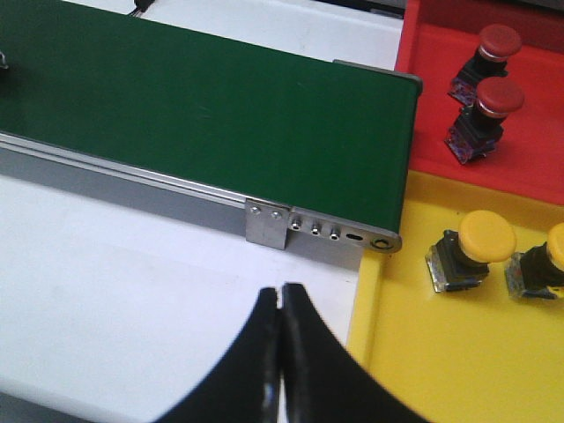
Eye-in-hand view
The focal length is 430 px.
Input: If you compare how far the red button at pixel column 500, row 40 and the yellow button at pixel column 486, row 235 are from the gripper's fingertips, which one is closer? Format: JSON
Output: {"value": "yellow button"}
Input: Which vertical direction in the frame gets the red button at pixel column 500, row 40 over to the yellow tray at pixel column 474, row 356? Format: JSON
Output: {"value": "down"}
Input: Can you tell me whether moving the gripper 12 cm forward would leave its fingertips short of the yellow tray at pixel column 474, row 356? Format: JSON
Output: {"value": true}
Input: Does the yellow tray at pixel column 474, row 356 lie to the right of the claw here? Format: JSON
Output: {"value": true}
